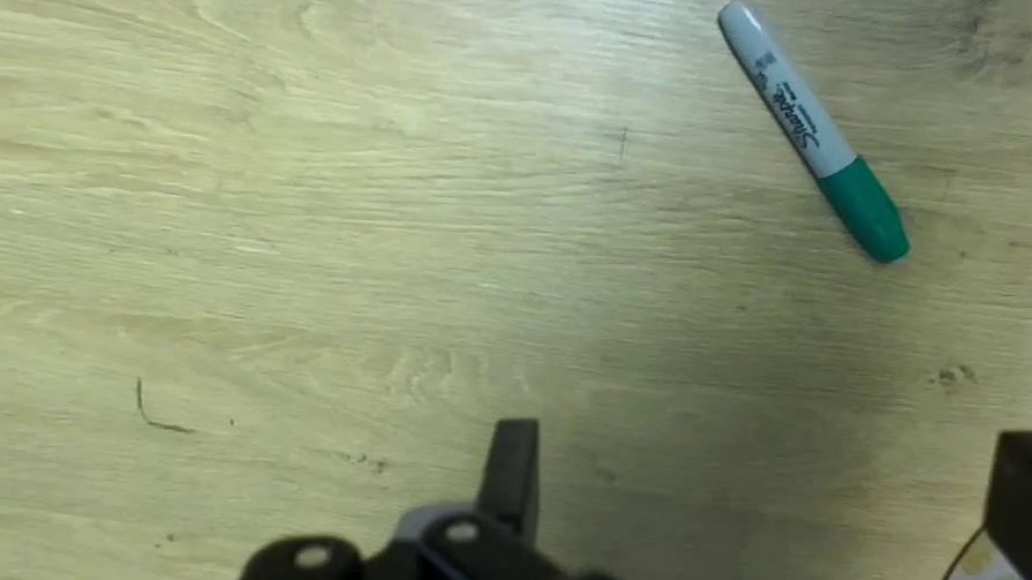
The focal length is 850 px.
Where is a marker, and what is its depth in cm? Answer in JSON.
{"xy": [861, 203], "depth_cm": 38.6}
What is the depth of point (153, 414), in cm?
45.3
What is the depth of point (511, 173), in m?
0.401
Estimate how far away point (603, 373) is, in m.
0.433
